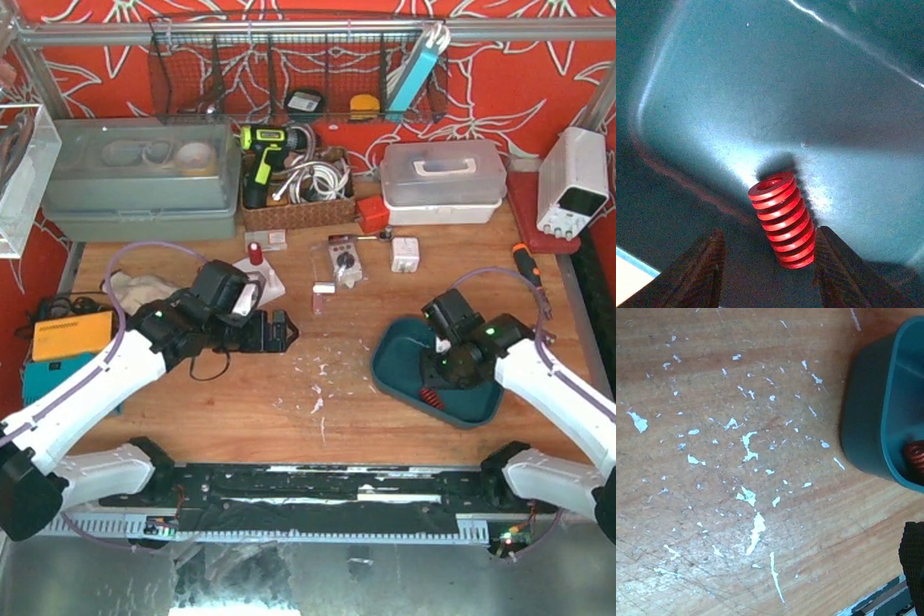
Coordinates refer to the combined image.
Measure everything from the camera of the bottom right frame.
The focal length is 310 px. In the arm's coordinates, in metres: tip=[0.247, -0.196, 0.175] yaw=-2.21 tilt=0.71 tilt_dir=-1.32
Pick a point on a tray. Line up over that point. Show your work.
Tray: at (870, 415)
Spot straight below the gripper: (651, 487)
Error right in the picture ≈ 0.180 m
Error up in the picture ≈ 0.058 m
Picture right, in the arm's axes = (cos(yaw), sin(yaw)) = (cos(-2.21), sin(-2.21)) = (-0.597, -0.803)
Picture up, in the arm's axes = (-sin(yaw), cos(yaw)) = (0.803, -0.597)
Move = error right · picture right + error up · picture up = 0.180 · (-0.597, -0.803) + 0.058 · (0.803, -0.597) = (-0.061, -0.179) m
New position = tip + move = (0.247, -0.196) + (-0.061, -0.179) = (0.186, -0.375) m
Length of the move = √((-0.061)² + (-0.179)²) = 0.189 m
Lined up to begin with (within 0.02 m)? 0.189 ≥ 0.02, so no
